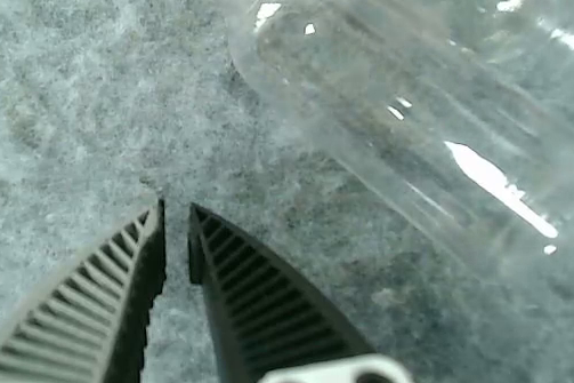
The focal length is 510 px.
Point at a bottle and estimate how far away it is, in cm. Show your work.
Pixel: (455, 149)
Edges: (359, 178), (451, 48)
Span in the image = √((451 - 359)² + (178 - 48)²) = 159 px
Real span ≈ 4.6 cm
Depth = focal length · real span / span in the image = 510 · 4.6 / 159 = 14.8 cm
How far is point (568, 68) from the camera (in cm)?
14.2
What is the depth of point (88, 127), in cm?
15.6
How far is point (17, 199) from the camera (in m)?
0.155
